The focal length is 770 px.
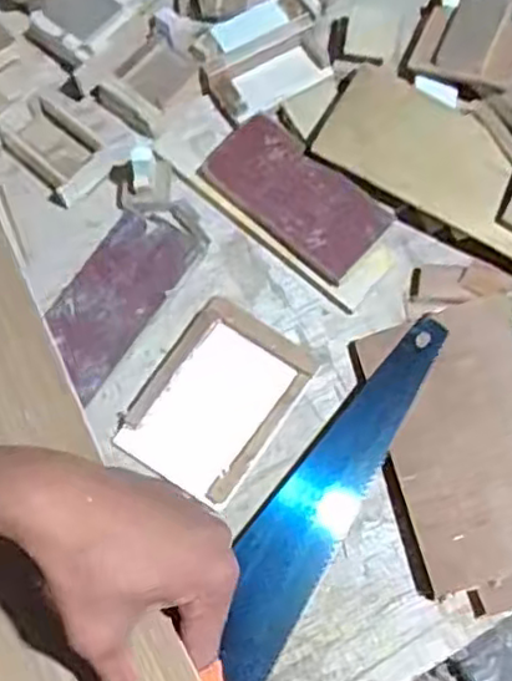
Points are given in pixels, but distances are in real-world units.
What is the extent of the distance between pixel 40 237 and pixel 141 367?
190 millimetres

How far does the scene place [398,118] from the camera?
2.879 ft

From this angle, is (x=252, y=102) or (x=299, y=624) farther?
(x=252, y=102)

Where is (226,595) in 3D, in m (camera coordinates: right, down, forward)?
(-0.014, 0.120, 0.348)

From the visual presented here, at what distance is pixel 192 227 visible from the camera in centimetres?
85.5

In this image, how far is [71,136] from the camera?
91.9 centimetres

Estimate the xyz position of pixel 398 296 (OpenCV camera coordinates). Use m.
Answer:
(0.150, -0.043, 0.817)

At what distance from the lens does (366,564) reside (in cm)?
72.0

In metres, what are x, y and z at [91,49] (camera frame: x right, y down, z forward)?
(-0.178, -0.312, 0.916)

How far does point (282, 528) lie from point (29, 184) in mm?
469

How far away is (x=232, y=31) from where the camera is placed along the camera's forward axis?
3.057 feet

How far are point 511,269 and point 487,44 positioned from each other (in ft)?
0.869

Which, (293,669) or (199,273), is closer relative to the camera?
(293,669)

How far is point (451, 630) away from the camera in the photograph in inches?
27.38

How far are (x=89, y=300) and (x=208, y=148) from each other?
238mm

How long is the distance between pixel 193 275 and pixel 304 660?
0.407 metres

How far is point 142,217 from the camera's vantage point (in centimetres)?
85.2

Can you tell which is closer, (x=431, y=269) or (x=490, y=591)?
(x=490, y=591)

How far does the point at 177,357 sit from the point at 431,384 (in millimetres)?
260

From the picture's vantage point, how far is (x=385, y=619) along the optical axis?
702mm

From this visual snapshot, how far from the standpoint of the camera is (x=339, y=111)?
871 millimetres
